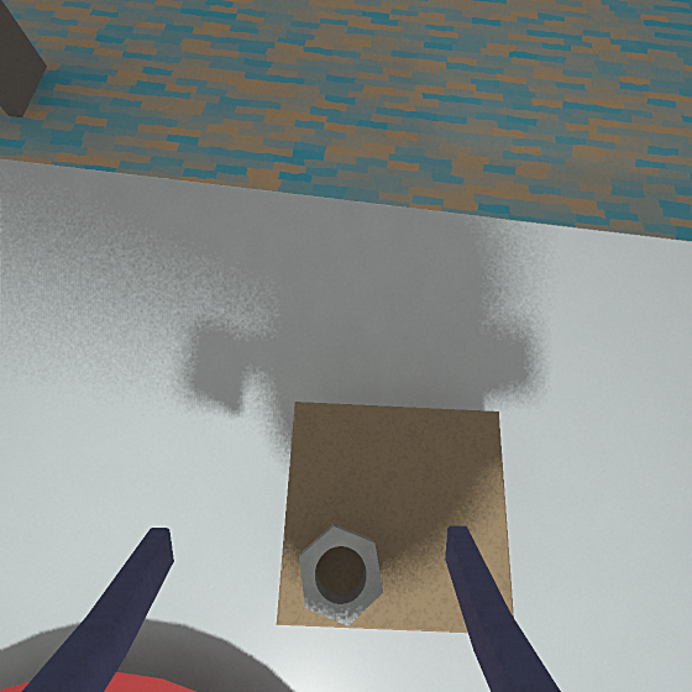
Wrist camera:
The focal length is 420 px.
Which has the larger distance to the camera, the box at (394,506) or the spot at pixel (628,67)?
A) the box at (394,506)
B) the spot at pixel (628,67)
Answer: B) the spot at pixel (628,67)
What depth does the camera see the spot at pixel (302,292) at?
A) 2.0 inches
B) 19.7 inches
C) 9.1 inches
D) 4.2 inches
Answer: C) 9.1 inches
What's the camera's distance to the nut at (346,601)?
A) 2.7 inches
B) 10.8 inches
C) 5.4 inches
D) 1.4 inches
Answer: C) 5.4 inches
